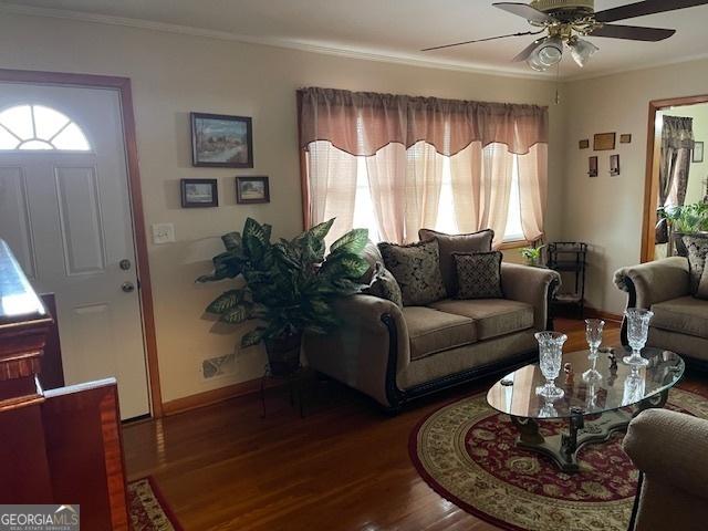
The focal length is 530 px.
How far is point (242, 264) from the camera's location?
10.9ft

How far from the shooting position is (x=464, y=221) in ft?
15.6

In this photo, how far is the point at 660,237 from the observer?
6418mm

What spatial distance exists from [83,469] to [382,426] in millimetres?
2310

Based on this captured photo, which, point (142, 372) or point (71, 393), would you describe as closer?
point (71, 393)

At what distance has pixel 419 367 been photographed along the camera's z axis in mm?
3318

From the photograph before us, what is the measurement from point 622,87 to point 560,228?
1.51 metres

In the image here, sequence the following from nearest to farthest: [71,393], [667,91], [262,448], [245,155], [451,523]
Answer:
[71,393] → [451,523] → [262,448] → [245,155] → [667,91]

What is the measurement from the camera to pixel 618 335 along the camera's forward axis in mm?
4746

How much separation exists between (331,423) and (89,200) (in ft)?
6.36

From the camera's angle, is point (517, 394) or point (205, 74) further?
point (205, 74)

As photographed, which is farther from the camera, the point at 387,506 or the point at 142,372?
the point at 142,372

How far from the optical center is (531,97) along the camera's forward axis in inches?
206

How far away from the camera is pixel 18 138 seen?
2822mm

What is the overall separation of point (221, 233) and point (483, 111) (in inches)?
105

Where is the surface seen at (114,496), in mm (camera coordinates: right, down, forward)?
(-485, 467, 1063)

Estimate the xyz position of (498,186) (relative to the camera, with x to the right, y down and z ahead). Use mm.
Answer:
(1372, -752, 4992)

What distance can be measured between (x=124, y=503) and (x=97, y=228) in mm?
2368

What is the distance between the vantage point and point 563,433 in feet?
9.43

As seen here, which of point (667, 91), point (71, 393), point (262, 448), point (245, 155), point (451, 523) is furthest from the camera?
point (667, 91)

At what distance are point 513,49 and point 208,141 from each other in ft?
8.03

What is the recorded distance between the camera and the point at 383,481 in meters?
2.54

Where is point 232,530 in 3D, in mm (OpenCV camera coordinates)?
(-513, 1121, 2223)
